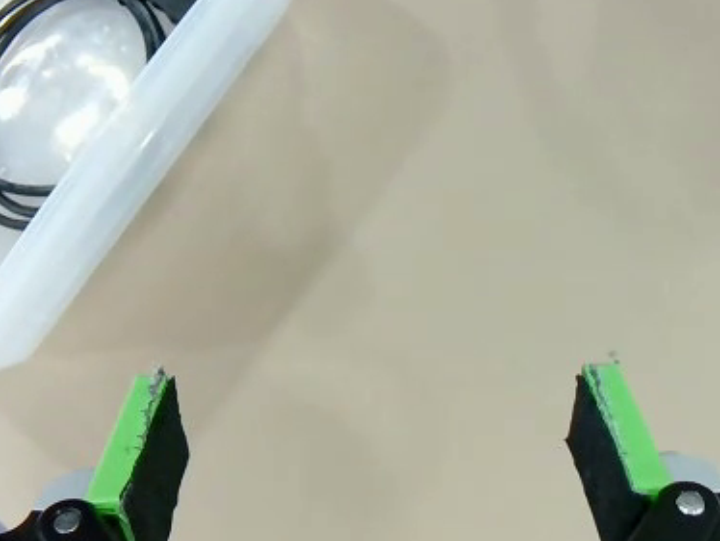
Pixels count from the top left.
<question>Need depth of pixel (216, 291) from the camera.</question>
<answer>39.3 centimeters.</answer>
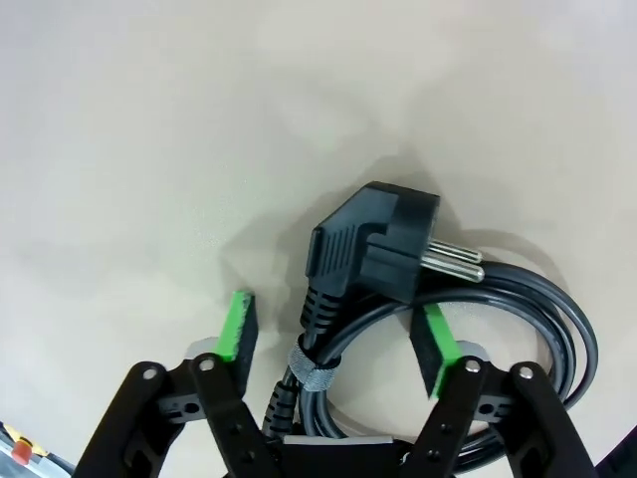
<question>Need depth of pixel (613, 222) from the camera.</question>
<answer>12.5 centimeters.</answer>
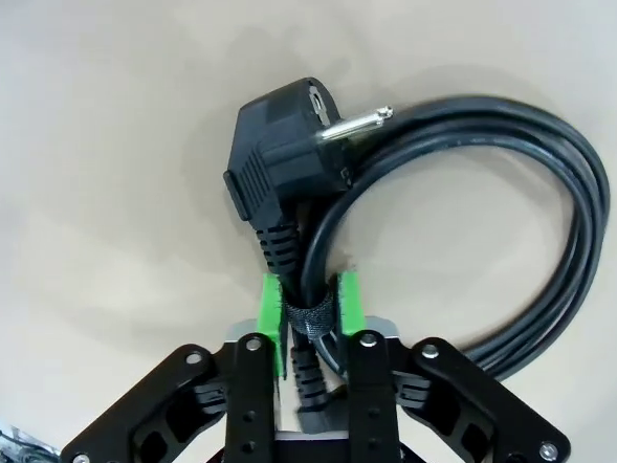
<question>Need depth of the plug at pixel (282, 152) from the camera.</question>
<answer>10.7 centimeters.</answer>
